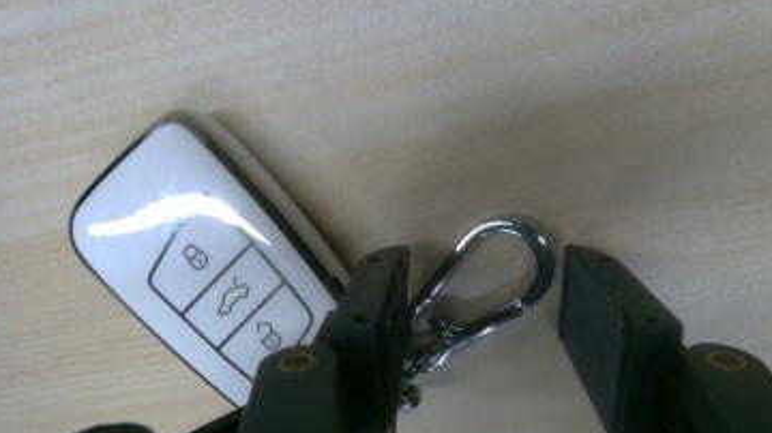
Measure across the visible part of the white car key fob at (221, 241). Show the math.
Real span ≈ 4.6 cm
Endpoints: (143, 320), (278, 186)
Span in the image = √((278 − 143)² + (320 − 186)²) = 190 px
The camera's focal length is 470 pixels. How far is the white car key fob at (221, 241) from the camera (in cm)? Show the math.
Depth = focal length × real span ÷ span in the image = 470 × 4.6 ÷ 190 = 11.4 cm
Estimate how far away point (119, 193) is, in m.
0.10
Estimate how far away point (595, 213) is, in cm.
10.2
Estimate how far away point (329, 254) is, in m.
0.11
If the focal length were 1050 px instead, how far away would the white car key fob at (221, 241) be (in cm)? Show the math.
Depth = focal length × real span ÷ span in the image = 1050 × 4.6 ÷ 190 = 25.4 cm
